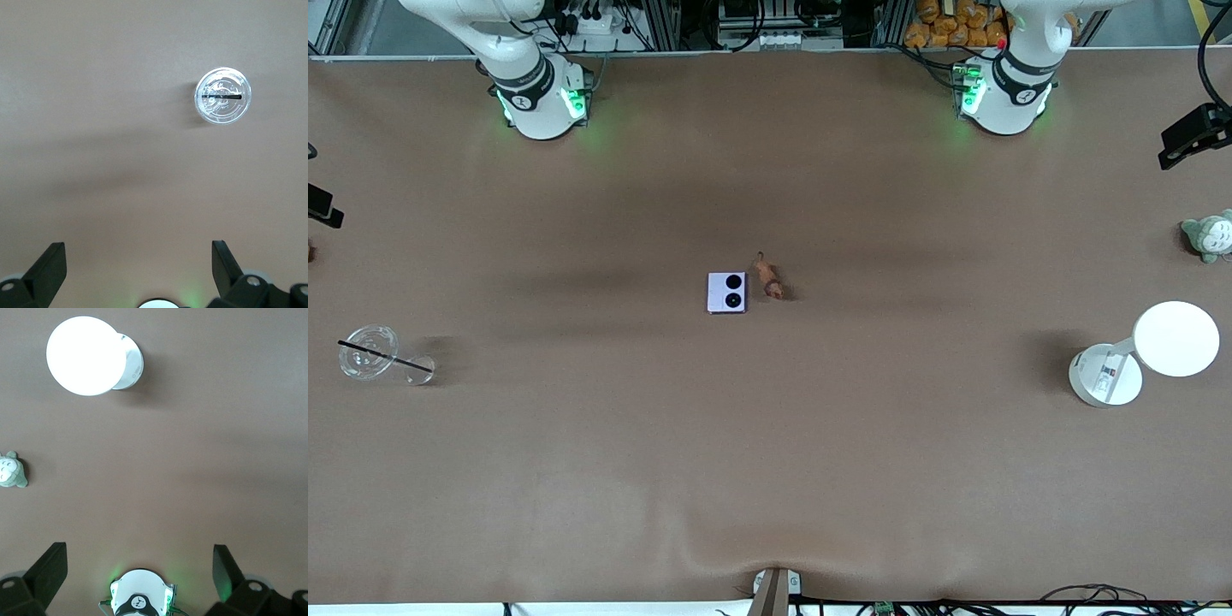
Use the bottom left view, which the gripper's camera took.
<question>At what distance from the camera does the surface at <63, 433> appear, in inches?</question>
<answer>25.0 inches.</answer>
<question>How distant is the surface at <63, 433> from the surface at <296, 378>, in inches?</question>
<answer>22.7 inches.</answer>
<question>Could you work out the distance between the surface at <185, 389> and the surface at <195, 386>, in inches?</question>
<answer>1.0 inches.</answer>
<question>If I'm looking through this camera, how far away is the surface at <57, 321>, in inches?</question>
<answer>22.3 inches.</answer>
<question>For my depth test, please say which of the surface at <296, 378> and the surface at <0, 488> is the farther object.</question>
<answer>The surface at <0, 488>.</answer>
